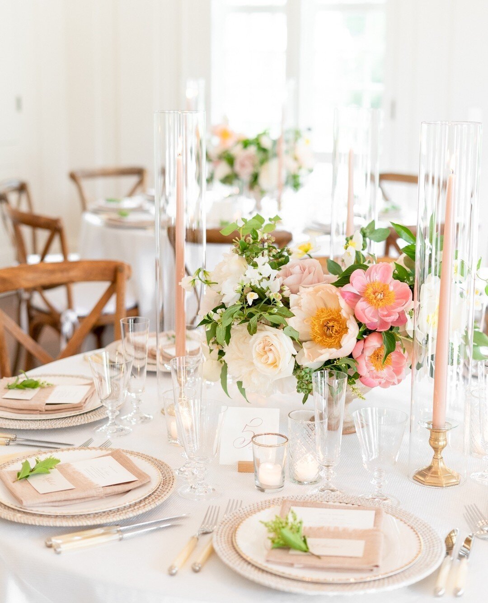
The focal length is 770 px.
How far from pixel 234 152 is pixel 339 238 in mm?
1975

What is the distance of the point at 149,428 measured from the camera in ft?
4.71

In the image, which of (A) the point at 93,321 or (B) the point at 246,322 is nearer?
(B) the point at 246,322

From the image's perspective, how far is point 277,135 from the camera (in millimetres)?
3730

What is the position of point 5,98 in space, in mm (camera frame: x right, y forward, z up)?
(-1729, 5551, 1471)

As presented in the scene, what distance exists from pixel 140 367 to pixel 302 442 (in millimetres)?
409

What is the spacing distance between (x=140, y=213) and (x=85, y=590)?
2944mm

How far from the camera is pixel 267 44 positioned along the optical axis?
5508 millimetres

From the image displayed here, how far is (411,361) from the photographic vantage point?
1.26m

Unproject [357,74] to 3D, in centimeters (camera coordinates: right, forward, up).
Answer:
(79, 535, 158)

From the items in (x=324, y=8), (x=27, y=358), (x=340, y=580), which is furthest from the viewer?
(x=324, y=8)

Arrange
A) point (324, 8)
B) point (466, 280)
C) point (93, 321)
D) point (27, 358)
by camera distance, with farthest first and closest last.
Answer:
1. point (324, 8)
2. point (27, 358)
3. point (93, 321)
4. point (466, 280)

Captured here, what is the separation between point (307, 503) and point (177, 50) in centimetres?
501

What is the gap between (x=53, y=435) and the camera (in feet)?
4.60

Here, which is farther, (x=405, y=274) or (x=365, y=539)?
(x=405, y=274)

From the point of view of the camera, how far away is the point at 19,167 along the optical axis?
5812 mm

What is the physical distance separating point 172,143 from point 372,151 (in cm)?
52

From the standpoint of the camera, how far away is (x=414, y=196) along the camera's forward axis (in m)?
5.18

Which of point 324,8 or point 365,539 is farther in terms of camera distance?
point 324,8

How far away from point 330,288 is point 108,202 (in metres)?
2.85

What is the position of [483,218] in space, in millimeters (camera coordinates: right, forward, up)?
(1501, 4809, 520)

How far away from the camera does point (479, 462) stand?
1.30 m

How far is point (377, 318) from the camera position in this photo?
124cm
